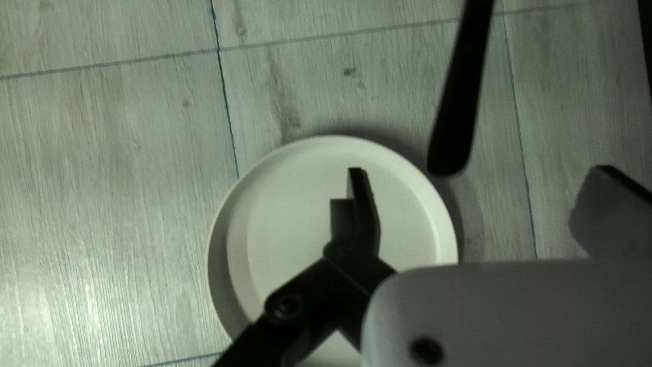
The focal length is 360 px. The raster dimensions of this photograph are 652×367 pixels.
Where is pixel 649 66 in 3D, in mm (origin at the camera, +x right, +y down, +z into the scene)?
(370, -130, 411)

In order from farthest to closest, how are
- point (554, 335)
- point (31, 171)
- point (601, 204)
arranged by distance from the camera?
1. point (31, 171)
2. point (601, 204)
3. point (554, 335)

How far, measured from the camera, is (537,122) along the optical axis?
1.308ft

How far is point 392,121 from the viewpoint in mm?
387

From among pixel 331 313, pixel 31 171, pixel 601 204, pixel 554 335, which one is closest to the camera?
pixel 554 335

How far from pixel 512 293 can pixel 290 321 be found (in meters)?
0.05

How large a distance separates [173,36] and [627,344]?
40.6 centimetres

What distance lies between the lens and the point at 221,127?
1.228ft

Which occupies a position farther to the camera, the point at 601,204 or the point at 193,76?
the point at 193,76

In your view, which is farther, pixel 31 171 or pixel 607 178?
pixel 31 171

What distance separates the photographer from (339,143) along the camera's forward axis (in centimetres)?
36.8

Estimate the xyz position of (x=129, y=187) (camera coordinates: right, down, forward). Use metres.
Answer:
(-0.194, 0.006, 0.369)

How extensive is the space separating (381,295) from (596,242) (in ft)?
0.35

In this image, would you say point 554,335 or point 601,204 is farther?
point 601,204

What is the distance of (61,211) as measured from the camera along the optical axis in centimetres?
36.5

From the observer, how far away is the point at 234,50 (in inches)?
14.71

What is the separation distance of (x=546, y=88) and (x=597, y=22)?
0.09 meters

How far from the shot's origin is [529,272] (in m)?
0.08

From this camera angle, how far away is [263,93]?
1.235ft

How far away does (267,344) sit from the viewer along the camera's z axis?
0.09 meters

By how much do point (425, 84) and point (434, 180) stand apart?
10.3 cm

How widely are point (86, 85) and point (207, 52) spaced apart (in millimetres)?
125

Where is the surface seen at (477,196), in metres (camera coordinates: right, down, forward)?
(0.169, 0.017, 0.396)
